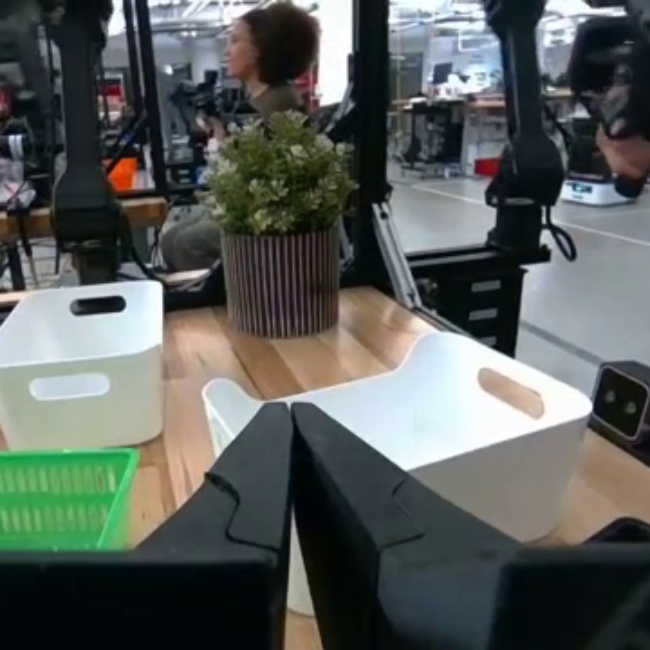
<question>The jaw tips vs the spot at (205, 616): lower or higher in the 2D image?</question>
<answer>higher</answer>
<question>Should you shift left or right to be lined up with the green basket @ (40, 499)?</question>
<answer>left</answer>
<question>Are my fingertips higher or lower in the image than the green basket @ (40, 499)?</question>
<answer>higher</answer>
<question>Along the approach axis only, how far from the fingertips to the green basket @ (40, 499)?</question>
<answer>approximately 0.218 meters</answer>
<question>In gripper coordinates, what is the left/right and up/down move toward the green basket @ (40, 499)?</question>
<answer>0.141 meters left / 0.175 meters down</answer>
